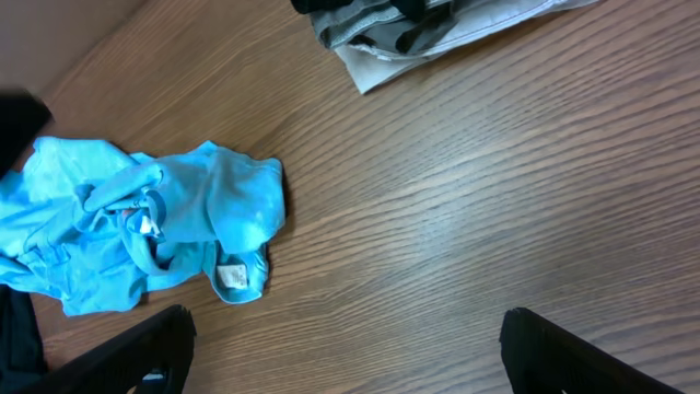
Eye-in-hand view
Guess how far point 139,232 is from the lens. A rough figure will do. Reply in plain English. Point 139,232 is at a depth of 16 inches.
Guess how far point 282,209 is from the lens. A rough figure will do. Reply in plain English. Point 282,209 is at a depth of 14 inches.
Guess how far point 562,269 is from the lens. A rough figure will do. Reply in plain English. Point 562,269 is at a depth of 11 inches.
